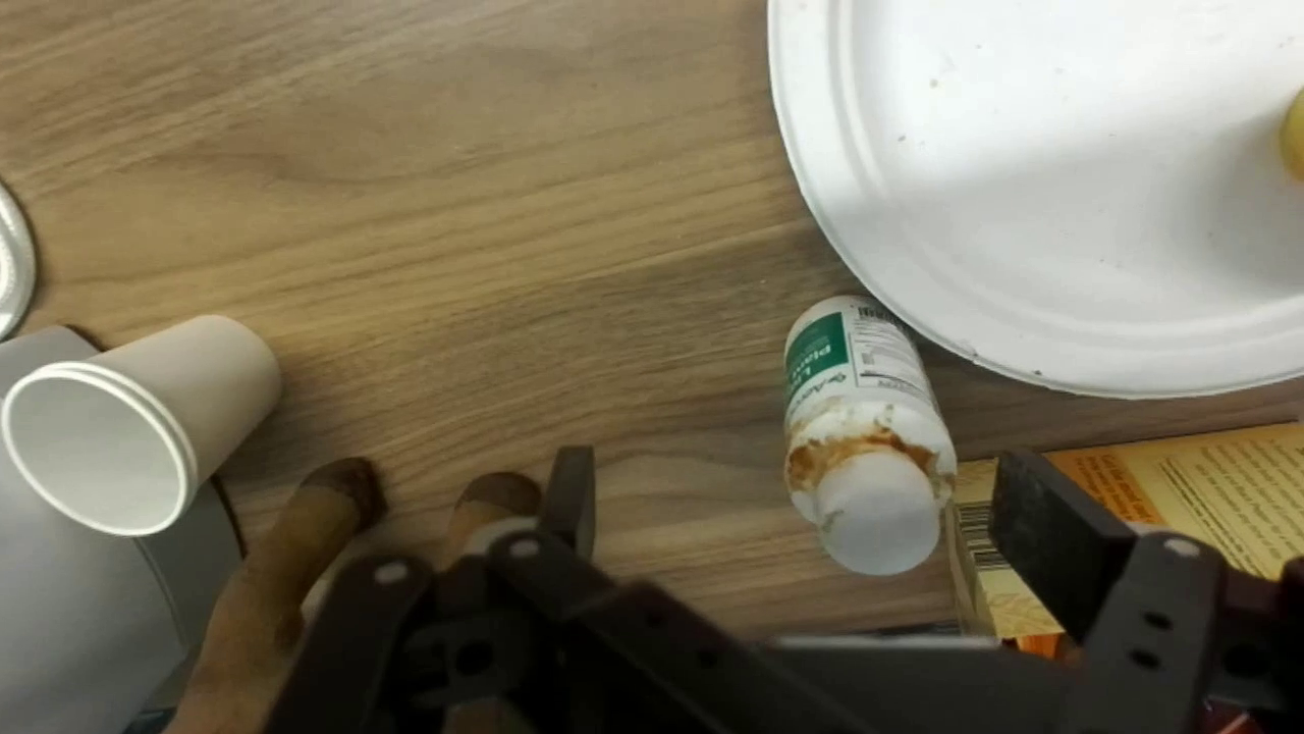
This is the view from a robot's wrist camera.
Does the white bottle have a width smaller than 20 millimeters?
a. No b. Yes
a.
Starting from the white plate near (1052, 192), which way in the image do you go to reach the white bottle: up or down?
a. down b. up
a.
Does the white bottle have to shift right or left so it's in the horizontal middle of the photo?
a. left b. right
a.
